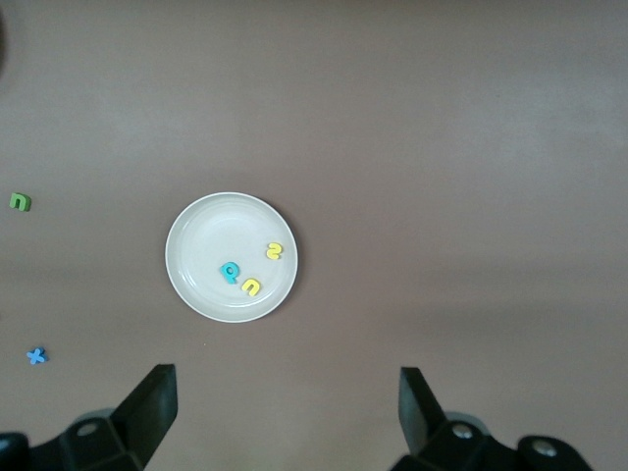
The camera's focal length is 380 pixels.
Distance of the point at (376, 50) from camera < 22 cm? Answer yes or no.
No.

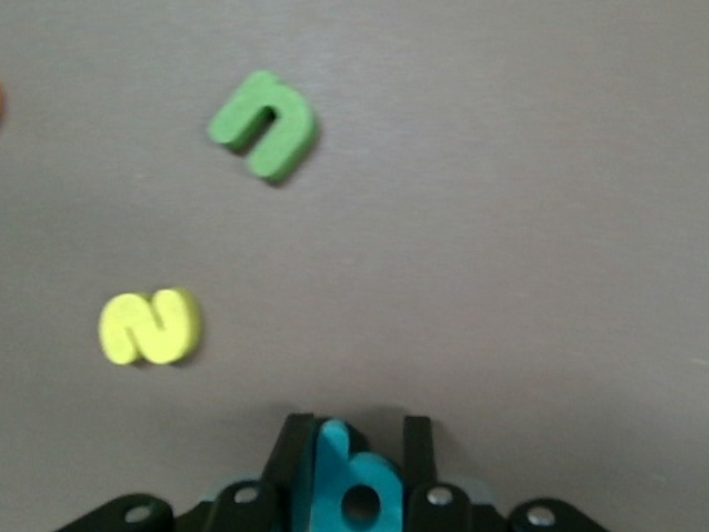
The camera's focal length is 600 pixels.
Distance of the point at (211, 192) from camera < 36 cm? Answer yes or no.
Yes.

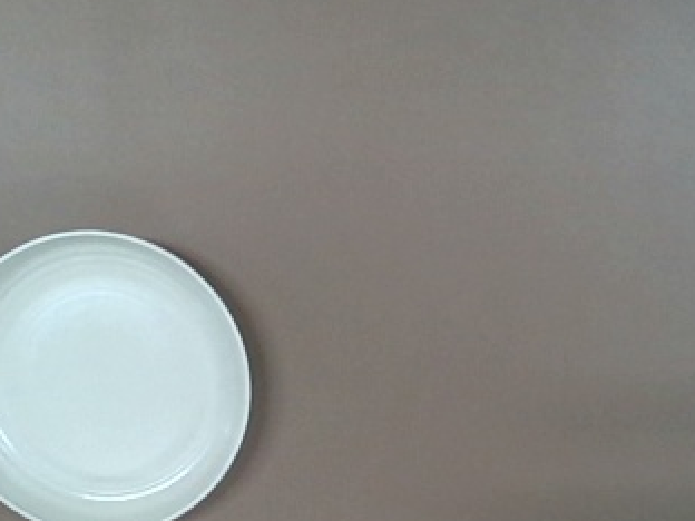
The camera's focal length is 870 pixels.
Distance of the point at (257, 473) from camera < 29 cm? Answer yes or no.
No.

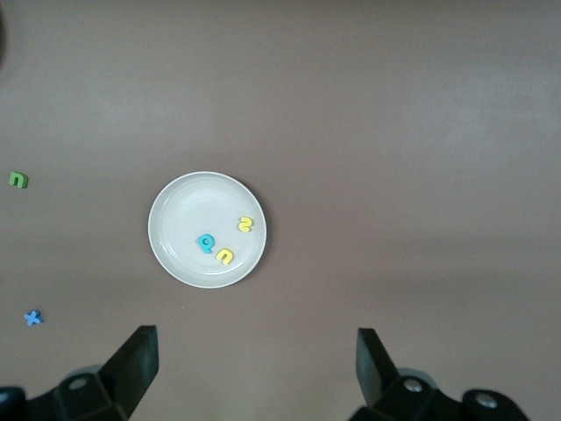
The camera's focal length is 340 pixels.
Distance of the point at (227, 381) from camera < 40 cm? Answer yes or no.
No.

